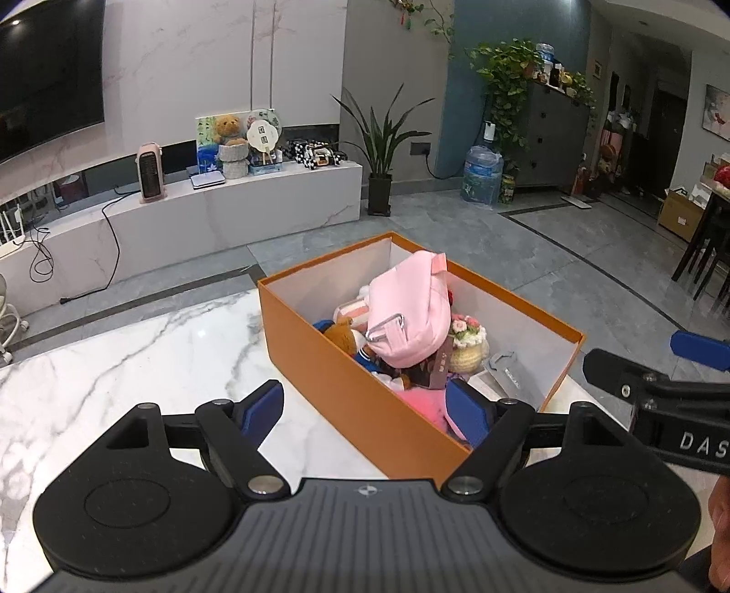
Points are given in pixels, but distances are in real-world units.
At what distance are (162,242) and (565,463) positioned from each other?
5.024 feet

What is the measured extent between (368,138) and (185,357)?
1561 millimetres

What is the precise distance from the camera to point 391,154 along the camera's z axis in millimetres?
1722

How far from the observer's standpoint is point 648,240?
7.305ft

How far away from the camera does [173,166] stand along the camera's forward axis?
1357 mm

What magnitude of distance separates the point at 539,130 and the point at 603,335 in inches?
69.36

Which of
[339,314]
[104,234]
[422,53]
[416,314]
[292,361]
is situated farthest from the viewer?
[422,53]

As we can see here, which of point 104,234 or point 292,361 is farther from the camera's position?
point 104,234

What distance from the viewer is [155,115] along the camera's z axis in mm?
1130

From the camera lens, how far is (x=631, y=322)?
48.27 inches

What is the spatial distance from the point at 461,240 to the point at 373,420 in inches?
61.06

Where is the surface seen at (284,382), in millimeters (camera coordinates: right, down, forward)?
(-97, 90, 384)

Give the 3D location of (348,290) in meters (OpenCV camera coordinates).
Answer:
(-0.026, -0.020, 0.462)

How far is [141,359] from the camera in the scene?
0.385m

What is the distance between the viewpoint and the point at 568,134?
2315mm

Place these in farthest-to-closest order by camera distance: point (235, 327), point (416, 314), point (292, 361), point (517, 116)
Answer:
point (517, 116)
point (235, 327)
point (292, 361)
point (416, 314)

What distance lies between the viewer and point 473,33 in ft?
5.496

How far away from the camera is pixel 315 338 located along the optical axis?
29.0 centimetres

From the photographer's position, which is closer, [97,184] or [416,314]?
[416,314]

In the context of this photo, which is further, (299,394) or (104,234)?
(104,234)

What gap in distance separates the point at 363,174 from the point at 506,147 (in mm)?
1109

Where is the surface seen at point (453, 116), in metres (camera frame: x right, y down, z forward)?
(0.588, -1.299, 2.029)

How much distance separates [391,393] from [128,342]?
400 millimetres
